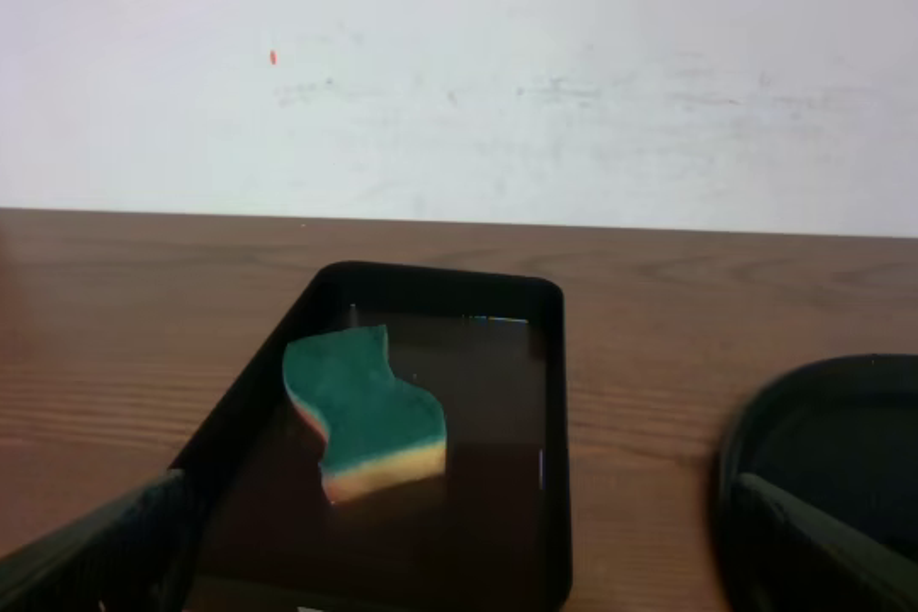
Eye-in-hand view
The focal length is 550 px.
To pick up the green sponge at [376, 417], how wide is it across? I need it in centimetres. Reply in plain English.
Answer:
Approximately 6.5 centimetres.
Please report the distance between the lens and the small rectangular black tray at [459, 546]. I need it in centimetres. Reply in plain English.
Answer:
It's about 26.8 centimetres away.
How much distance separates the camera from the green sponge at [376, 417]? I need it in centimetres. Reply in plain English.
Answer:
30.5 centimetres, roughly.
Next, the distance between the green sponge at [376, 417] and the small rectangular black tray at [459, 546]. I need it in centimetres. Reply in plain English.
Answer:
Straight line: 8.1 centimetres.
